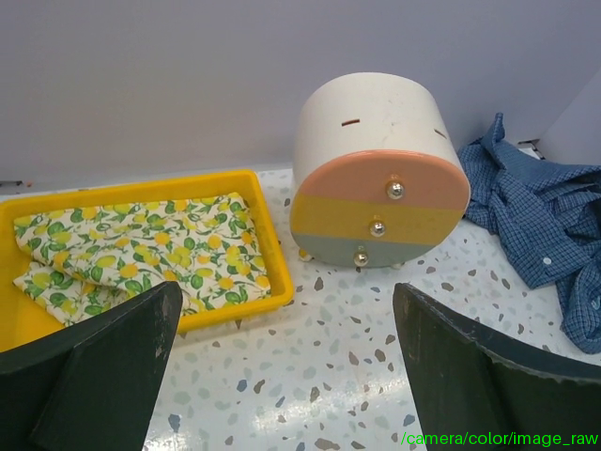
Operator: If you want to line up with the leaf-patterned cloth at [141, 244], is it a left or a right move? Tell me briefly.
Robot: Left, as far as I can tell.
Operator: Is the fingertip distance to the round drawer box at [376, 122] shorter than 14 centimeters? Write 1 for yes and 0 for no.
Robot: 0
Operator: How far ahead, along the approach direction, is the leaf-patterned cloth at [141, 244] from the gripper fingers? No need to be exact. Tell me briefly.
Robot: About 24 centimeters along the axis.
